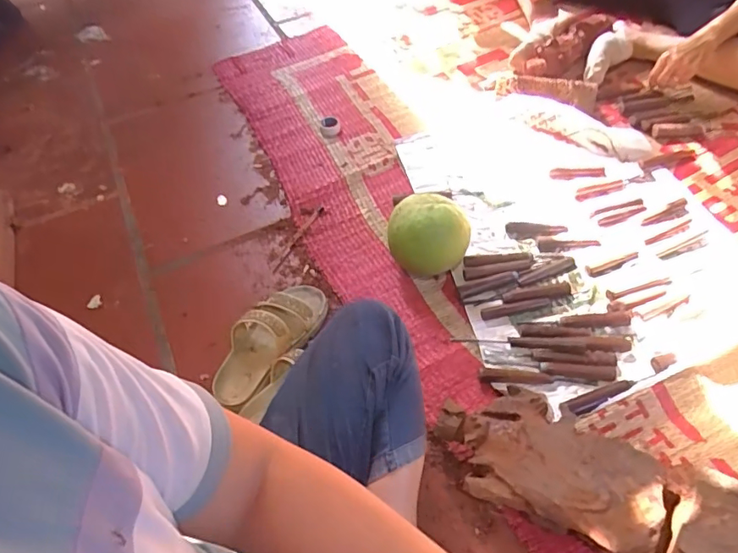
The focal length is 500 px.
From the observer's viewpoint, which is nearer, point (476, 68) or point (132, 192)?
point (132, 192)

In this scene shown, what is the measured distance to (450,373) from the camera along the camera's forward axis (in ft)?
2.506

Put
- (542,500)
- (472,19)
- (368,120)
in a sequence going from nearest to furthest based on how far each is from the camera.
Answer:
(542,500) < (368,120) < (472,19)

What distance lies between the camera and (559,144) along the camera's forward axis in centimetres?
100.7

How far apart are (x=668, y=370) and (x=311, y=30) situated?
1.251 metres

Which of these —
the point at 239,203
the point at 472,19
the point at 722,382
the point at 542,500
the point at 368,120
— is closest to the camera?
the point at 542,500

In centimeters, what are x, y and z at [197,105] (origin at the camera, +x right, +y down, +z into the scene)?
(-41.2, -41.2, 120.3)

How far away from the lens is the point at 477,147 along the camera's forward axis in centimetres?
103.2

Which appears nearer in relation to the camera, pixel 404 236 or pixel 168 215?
pixel 404 236

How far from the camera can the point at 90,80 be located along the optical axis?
4.276 ft

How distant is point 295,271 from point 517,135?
21.03 inches

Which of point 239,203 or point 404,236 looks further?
point 239,203

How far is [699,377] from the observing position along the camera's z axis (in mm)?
701

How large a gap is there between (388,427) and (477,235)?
47.8 cm

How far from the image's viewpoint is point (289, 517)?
31.5 cm

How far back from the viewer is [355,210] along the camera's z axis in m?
0.991

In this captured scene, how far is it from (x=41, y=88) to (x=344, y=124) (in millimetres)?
826

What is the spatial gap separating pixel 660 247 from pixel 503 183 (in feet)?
0.952

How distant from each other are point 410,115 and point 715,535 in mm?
934

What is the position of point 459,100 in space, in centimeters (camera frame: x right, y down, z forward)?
(20.8, -40.3, 114.1)

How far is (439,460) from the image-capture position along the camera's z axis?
686 mm

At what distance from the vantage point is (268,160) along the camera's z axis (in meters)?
1.072

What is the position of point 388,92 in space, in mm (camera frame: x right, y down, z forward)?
(45, -436, 1185)
